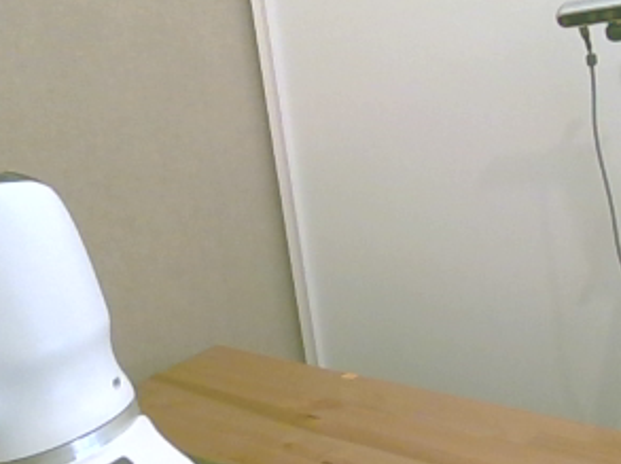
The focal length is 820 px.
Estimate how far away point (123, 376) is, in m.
0.422
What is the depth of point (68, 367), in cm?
38.8
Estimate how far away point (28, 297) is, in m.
0.374
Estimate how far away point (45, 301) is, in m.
0.378
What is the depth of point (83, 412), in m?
0.391
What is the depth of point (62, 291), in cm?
38.5
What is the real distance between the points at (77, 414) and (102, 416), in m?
0.013
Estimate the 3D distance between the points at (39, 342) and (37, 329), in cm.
0.6
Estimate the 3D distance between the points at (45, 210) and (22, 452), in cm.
11.3
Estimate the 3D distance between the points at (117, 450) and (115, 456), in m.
0.005
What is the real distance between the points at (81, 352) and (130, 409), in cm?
4.2
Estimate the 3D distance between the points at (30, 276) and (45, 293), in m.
0.010
